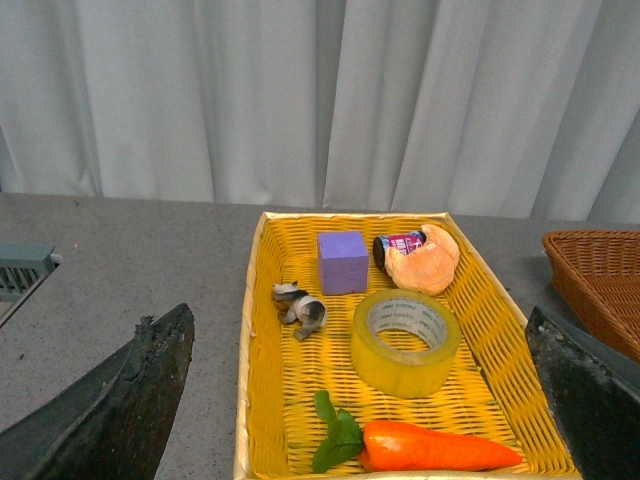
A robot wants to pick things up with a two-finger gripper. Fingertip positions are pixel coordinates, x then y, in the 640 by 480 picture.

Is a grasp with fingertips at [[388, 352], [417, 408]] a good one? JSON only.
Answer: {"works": false, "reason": "slips"}

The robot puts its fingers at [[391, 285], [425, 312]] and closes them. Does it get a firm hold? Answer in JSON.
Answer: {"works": false, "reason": "finger_hits_object"}

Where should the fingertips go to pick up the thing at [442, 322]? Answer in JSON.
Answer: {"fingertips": [[415, 340], [471, 347]]}

